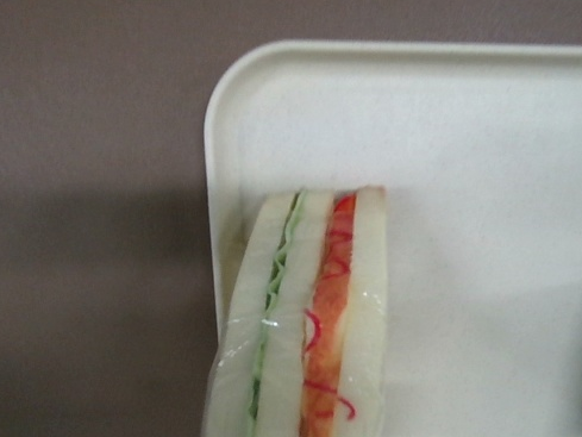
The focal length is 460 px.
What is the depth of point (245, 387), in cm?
11.4
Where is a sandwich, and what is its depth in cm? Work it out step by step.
Location: (299, 373)
Edge pixels: (215, 364), (383, 374)
Size in the image = √((383 − 215)² + (374 − 364)²) = 168 px
Physical size ≈ 4.3 cm
Depth = focal length × physical size / size in the image = 460 × 4.3 / 168 = 11.8 cm
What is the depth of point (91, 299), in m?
0.195
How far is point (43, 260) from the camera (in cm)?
19.0
